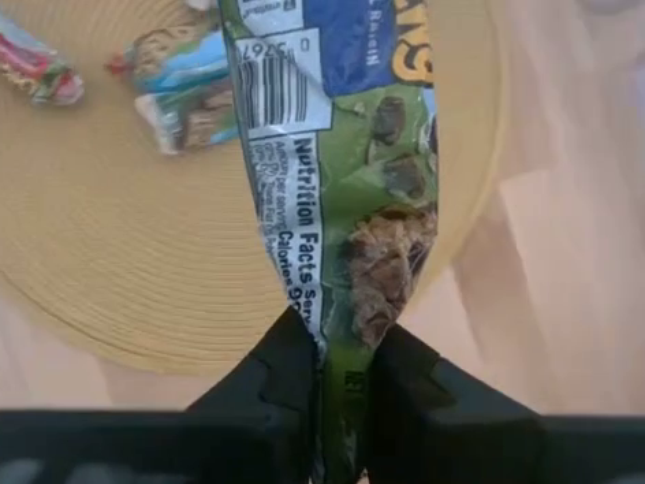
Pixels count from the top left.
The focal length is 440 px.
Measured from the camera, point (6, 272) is 9.5 inches away.
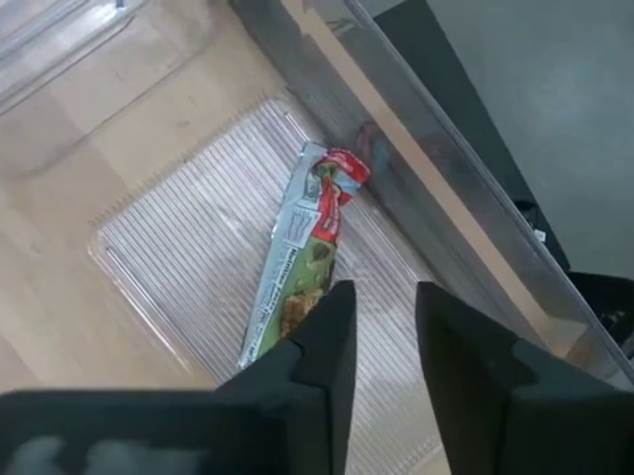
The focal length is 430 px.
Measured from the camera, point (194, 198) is 8.4 inches away.
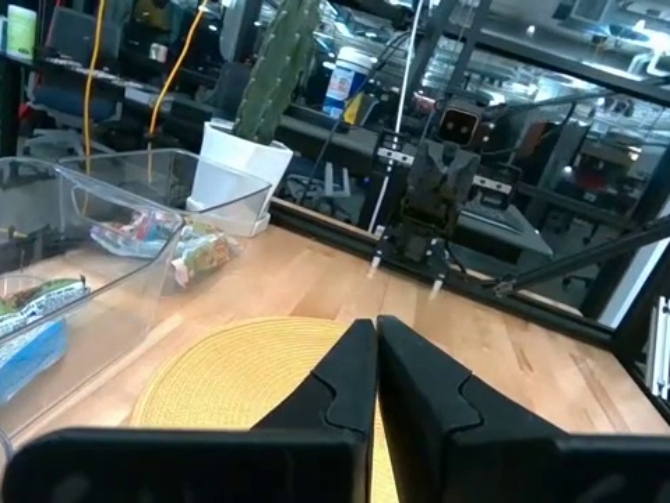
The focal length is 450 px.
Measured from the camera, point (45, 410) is 11.4 inches away.
